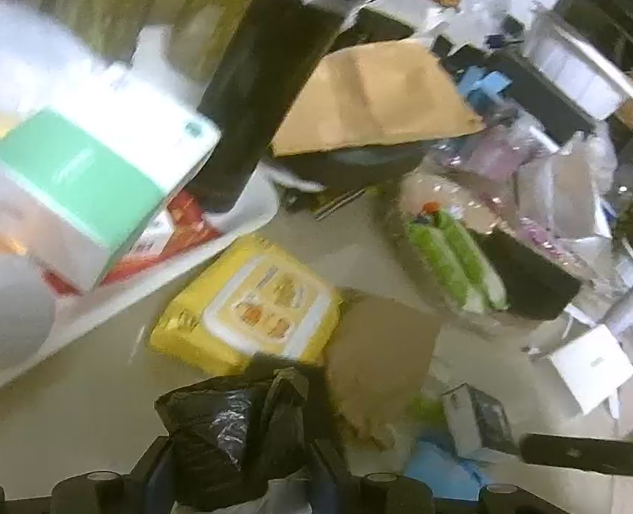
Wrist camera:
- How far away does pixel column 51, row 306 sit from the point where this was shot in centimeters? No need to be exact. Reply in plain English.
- Pixel column 51, row 306 has a depth from the camera of 24 cm.
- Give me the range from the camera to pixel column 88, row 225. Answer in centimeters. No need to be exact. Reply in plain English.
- Pixel column 88, row 225 sits 25 cm from the camera.
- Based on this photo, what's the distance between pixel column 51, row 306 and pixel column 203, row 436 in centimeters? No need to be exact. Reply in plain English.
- The straight-line distance between pixel column 51, row 306 and pixel column 203, row 436 is 15 cm.
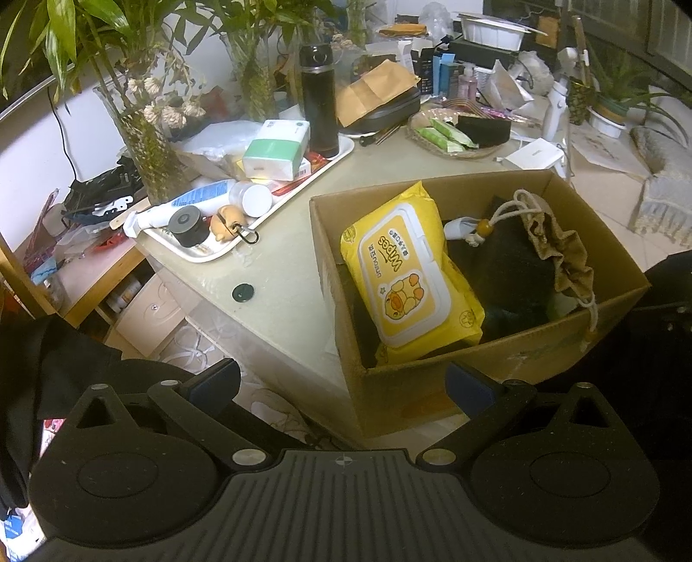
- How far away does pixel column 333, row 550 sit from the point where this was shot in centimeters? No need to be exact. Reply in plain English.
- Pixel column 333, row 550 has a depth from the camera of 4 cm.
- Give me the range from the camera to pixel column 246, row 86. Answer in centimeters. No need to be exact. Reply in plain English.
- Pixel column 246, row 86 sits 54 cm from the camera.
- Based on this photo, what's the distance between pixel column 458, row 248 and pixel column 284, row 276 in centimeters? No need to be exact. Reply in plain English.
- The straight-line distance between pixel column 458, row 248 and pixel column 284, row 276 is 26 cm.
